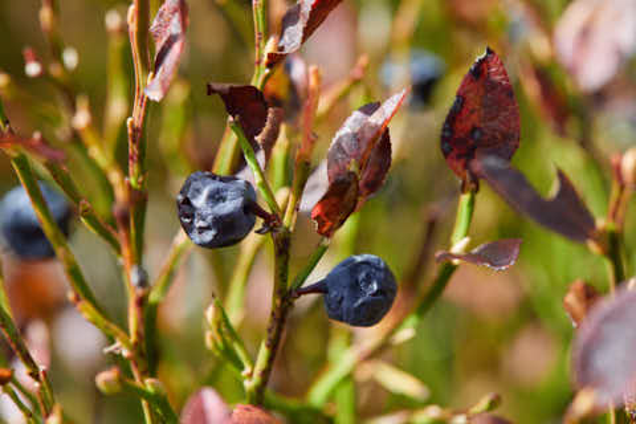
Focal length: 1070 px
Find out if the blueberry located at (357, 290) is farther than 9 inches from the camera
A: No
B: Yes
A
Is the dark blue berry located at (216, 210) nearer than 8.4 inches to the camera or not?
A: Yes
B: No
A
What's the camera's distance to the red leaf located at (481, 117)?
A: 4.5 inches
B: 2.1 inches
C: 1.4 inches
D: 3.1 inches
A
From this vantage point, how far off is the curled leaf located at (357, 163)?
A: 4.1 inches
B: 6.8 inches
A
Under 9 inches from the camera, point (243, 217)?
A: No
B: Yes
B
